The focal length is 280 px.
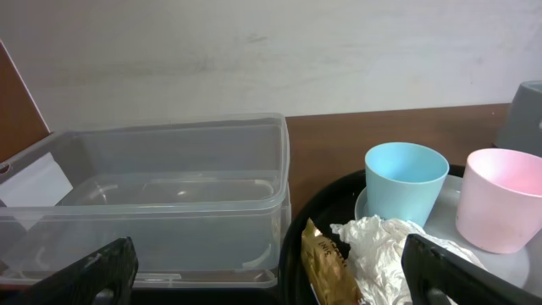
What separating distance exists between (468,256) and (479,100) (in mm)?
519

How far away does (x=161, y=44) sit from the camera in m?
0.558

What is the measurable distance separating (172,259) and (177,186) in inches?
6.54

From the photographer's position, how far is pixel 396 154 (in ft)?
1.043

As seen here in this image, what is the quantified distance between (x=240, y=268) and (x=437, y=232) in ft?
0.726

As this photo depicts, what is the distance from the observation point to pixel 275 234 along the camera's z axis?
26.1cm

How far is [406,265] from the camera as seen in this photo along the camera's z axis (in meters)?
0.093

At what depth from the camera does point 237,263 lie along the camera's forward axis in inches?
10.80

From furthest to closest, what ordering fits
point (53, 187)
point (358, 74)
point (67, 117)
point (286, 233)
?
point (67, 117)
point (358, 74)
point (53, 187)
point (286, 233)

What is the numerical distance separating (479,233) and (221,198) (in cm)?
29.9

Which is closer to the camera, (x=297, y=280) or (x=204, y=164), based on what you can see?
(x=297, y=280)

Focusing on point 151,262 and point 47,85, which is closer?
point 151,262

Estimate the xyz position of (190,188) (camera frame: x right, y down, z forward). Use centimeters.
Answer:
(-12.3, 5.2, 41.2)

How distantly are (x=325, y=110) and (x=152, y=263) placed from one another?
47.6 cm

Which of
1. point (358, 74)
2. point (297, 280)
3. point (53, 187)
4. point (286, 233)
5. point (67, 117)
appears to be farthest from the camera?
point (67, 117)

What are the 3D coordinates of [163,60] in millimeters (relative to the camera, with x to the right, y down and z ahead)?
(-228, -195, 574)

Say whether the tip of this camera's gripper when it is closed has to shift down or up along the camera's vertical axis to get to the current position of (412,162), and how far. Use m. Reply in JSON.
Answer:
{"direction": "up", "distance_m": 0.024}

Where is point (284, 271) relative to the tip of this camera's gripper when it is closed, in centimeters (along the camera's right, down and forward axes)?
(1.3, 7.9, 16.6)

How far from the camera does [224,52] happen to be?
1.852 feet

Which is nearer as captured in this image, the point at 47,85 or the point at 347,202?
the point at 347,202

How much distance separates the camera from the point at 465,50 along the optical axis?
55.8 cm

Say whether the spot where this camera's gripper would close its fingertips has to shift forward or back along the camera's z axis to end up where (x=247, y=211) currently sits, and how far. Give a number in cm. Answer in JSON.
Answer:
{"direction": "forward", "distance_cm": 12.7}

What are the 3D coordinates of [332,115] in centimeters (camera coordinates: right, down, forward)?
(13.7, -8.6, 62.5)

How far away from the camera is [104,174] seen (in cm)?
44.6

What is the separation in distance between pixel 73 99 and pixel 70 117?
4.9 centimetres

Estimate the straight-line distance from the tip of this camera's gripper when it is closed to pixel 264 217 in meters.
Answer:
0.134

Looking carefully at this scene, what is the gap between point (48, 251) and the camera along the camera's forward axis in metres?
0.275
